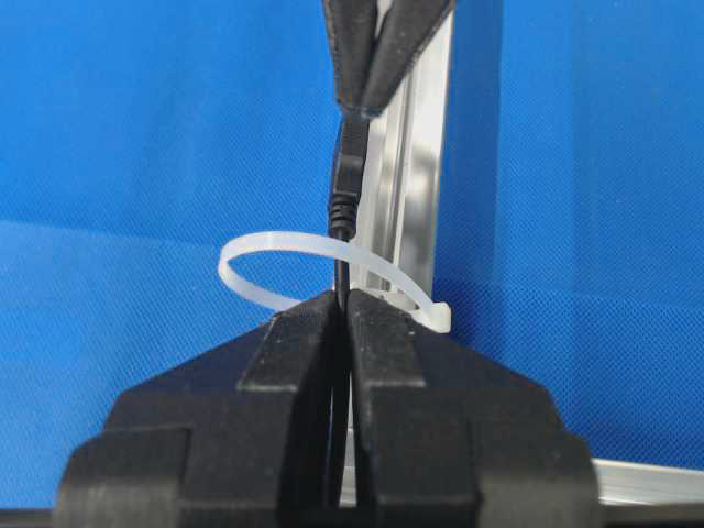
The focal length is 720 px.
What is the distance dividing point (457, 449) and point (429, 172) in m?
0.160

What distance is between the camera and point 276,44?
287mm

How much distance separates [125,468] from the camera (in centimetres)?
7.7

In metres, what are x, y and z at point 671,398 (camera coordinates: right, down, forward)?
(0.102, 0.039, 0.225)

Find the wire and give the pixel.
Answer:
(342, 220)

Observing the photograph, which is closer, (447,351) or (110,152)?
(447,351)

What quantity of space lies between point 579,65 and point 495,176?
0.212ft

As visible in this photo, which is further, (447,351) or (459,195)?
(459,195)

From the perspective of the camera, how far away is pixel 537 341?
0.233 metres

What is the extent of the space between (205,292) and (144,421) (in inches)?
6.21

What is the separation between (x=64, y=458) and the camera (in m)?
0.216

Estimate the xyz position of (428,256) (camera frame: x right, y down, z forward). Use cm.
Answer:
(2.4, -0.5, 21.6)

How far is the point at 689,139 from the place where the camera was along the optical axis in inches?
10.55

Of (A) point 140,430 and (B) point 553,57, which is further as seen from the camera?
(B) point 553,57

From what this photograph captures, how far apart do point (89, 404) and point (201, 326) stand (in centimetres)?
4.2

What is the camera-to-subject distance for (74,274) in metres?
0.243

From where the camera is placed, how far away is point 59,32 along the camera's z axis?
29.0 cm

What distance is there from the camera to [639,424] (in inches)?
8.71
